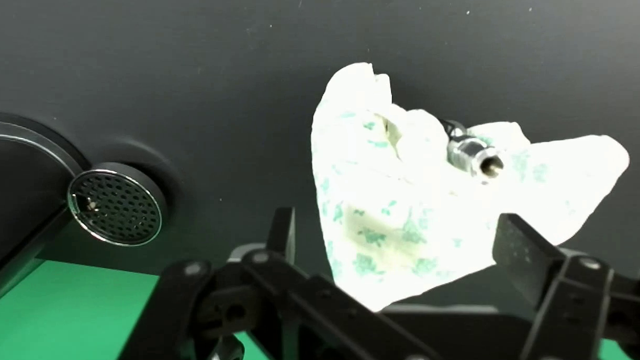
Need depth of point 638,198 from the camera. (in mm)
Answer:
Approx. 369 millimeters
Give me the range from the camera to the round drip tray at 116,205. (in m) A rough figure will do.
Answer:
Approx. 0.37 meters
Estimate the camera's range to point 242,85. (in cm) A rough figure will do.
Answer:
Approx. 33 centimeters
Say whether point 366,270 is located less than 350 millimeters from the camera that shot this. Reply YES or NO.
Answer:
YES
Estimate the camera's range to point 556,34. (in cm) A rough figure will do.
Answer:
Approx. 29 centimeters
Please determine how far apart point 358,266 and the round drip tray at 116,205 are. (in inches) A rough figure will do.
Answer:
Approx. 11 inches
